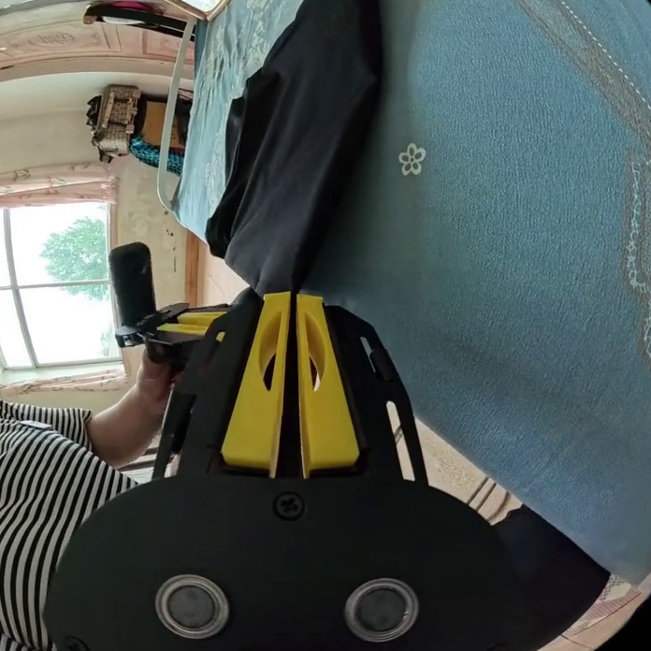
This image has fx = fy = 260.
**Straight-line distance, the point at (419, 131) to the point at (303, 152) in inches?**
5.3

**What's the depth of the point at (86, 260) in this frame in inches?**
89.9

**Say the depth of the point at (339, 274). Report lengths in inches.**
8.8

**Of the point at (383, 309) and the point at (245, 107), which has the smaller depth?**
point at (383, 309)

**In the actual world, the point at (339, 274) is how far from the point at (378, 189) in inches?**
3.1

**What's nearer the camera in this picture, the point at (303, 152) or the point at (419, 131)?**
point at (419, 131)

